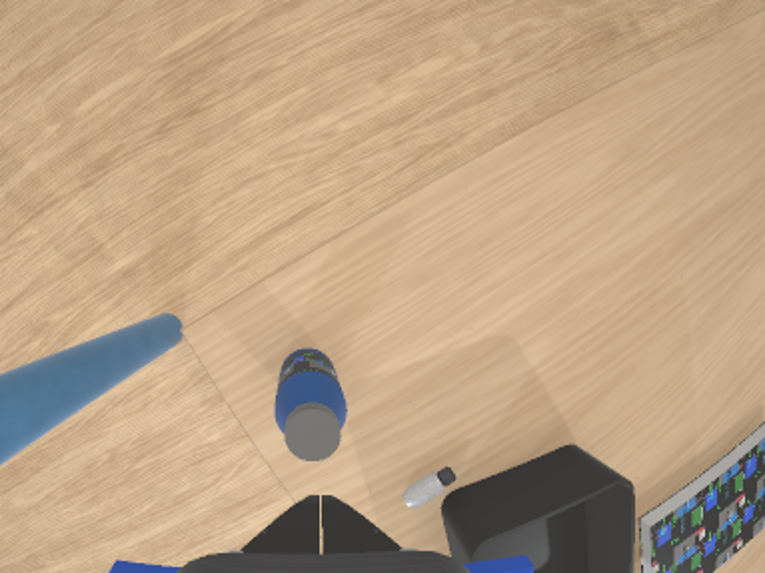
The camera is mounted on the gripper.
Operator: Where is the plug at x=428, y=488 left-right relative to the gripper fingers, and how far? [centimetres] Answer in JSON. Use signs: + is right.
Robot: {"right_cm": 9.4}
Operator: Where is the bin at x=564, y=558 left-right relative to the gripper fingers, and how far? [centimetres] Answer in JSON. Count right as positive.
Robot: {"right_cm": 26.1}
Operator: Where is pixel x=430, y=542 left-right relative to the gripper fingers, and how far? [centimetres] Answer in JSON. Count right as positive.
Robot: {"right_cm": 10.5}
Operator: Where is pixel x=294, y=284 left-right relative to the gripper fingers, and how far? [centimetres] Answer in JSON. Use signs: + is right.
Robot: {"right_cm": -1.9}
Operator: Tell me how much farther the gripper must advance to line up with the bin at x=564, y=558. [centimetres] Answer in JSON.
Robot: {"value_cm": 25.6}
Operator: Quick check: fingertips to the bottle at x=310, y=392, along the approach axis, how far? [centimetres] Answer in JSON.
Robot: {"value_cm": 13.3}
